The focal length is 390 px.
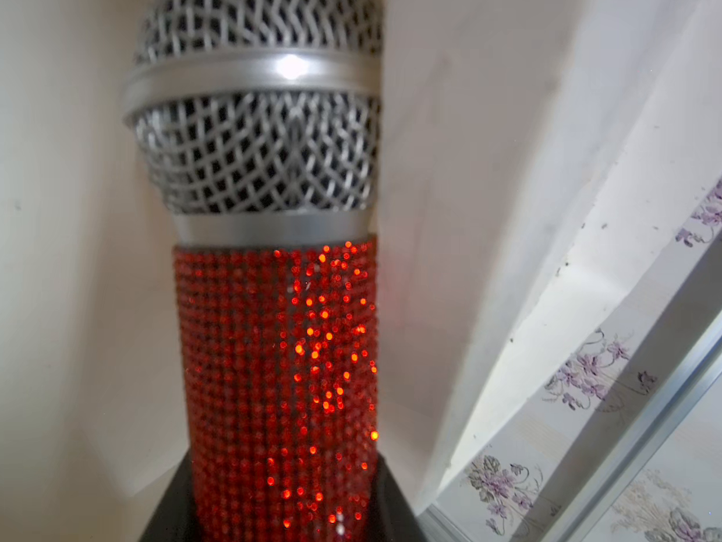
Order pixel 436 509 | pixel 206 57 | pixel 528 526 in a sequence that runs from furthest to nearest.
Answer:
pixel 436 509 > pixel 528 526 > pixel 206 57

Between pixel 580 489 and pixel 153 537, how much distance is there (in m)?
0.652

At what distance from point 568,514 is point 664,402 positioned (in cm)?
18.3

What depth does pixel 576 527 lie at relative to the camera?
0.587 metres

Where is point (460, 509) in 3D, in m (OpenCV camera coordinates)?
(0.149, 0.351, 0.686)

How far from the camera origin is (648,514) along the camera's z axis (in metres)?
0.576

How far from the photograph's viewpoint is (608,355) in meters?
0.572

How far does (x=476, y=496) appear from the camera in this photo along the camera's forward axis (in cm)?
67.3

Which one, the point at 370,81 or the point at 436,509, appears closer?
the point at 370,81

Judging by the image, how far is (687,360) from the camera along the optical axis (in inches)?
19.87

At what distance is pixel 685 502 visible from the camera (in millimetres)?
558

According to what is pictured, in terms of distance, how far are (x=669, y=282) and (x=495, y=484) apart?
34.9 centimetres

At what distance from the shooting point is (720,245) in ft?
1.673

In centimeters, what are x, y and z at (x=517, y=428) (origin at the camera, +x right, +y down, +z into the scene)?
(21.7, 20.9, 63.6)

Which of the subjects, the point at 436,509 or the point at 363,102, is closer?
the point at 363,102

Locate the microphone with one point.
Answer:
(268, 324)

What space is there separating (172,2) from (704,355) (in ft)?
1.967

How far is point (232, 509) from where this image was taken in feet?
0.189
